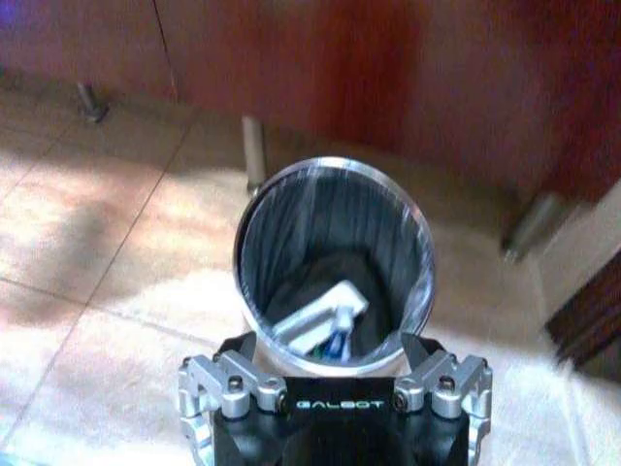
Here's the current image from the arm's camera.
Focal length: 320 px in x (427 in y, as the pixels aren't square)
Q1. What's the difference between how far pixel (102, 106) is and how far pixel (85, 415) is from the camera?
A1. Something like 35 cm.

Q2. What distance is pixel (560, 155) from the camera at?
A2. Around 47 cm.

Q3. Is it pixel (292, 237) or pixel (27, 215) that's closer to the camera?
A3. pixel (292, 237)

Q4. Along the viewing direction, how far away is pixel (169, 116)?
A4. It's 85 cm away.

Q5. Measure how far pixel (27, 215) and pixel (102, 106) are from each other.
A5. The distance is about 29 cm.

